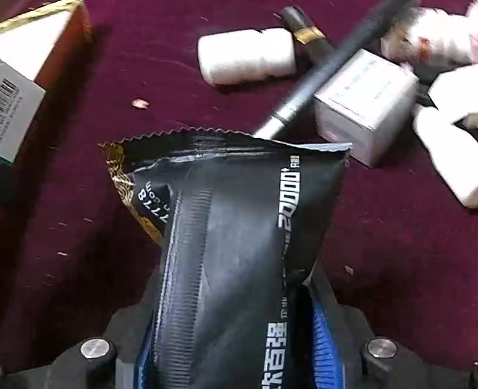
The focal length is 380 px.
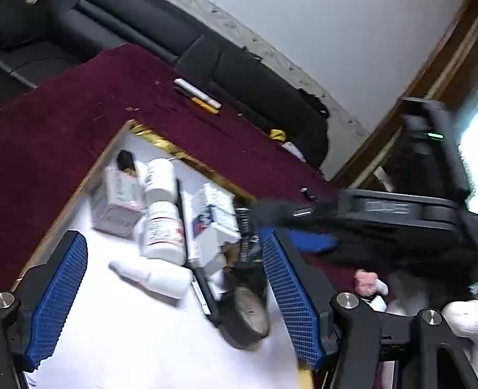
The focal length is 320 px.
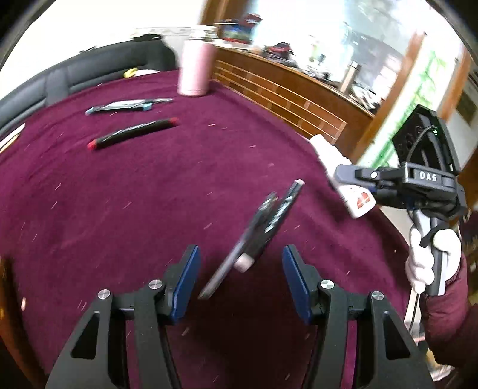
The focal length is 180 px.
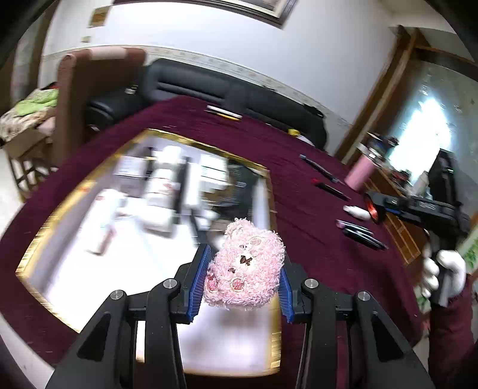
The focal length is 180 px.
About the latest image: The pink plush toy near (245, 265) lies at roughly 9.1 cm from the camera.
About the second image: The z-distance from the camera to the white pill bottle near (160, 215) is 26.3 cm.
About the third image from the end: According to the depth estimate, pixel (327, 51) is 176.2 cm from the camera.
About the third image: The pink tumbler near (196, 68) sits 31.4 cm from the camera.
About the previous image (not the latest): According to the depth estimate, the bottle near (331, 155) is 17.0 cm from the camera.
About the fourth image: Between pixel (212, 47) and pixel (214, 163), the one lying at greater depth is pixel (212, 47).
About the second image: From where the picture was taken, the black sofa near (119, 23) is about 128.2 cm away.
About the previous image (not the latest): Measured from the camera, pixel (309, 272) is 9.0 cm away.
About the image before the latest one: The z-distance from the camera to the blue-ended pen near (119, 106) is 26.5 cm.
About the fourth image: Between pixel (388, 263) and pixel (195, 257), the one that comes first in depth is pixel (195, 257).
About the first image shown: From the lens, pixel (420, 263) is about 15.8 cm away.
